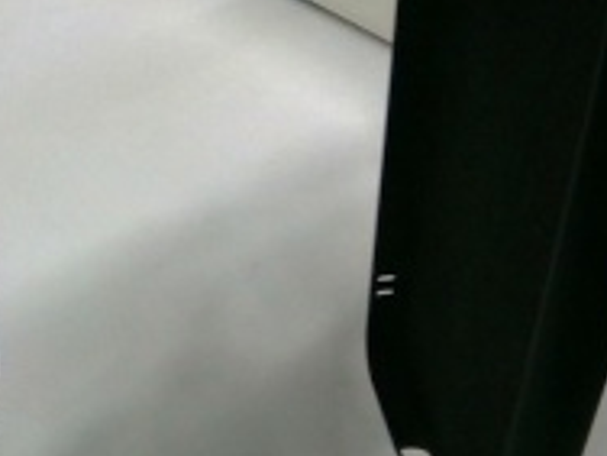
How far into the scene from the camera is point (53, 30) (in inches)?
14.05

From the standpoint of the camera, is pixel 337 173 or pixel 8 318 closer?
pixel 8 318

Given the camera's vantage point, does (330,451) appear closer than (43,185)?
Yes

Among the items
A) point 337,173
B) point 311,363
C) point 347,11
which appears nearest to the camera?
point 311,363

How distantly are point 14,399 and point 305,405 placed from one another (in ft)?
0.293

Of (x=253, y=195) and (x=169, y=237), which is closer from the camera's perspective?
(x=169, y=237)

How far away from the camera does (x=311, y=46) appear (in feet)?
1.221

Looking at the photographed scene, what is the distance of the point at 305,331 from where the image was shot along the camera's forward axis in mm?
240

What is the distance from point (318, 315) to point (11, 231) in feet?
0.388

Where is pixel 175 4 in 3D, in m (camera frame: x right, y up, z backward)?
(-0.072, 0.125, -0.388)

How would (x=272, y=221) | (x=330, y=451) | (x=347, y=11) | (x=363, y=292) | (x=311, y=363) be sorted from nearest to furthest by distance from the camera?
(x=330, y=451)
(x=311, y=363)
(x=363, y=292)
(x=272, y=221)
(x=347, y=11)

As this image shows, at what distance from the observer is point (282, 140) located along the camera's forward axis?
313 mm

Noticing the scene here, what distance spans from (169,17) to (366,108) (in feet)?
0.409

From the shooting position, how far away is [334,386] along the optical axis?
22.6 centimetres

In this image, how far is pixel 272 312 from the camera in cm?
24.4

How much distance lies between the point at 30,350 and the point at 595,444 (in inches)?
7.11

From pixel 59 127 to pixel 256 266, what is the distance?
0.115 metres

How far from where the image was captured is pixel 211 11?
15.30 inches

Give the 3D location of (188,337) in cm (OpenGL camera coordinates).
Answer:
(-3.9, -3.7, -23.2)

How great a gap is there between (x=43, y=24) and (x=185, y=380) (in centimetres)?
23.1

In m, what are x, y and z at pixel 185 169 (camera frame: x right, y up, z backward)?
(-0.050, 0.024, -0.291)

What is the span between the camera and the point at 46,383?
0.697 feet

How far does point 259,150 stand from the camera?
1.005ft
